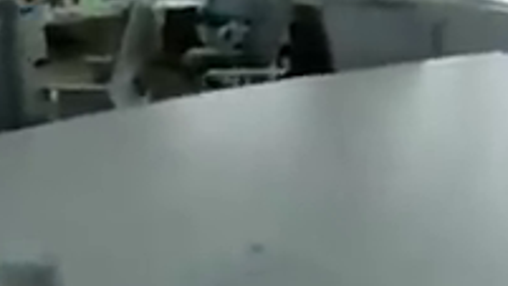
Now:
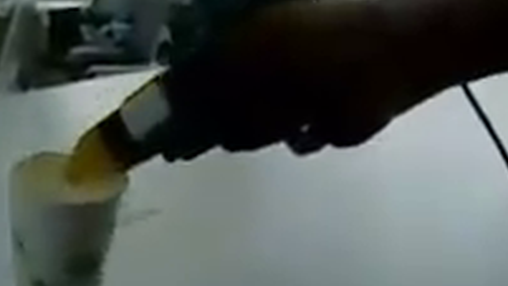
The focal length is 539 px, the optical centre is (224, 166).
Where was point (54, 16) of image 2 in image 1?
[169, 15]
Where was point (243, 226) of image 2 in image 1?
[391, 285]
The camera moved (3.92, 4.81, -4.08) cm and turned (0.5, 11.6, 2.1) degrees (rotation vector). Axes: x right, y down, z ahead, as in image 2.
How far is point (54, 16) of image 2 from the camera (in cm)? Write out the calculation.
Match in image 1: (169, 15)
Lens distortion: too large to triangulate
Depth by eye ≈ 244.4 cm
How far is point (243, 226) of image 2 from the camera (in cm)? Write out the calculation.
Match in image 1: (391, 285)
Lens distortion: too large to triangulate
Depth by eye ≈ 51.8 cm
